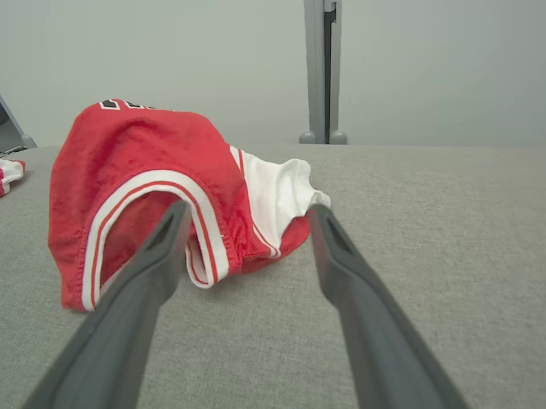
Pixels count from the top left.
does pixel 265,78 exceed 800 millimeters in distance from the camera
no
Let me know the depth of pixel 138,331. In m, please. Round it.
0.06 meters
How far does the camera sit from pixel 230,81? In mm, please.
686 millimeters
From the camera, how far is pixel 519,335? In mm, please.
195 millimeters
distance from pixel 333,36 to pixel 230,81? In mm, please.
242 millimeters
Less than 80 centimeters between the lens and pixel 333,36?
yes
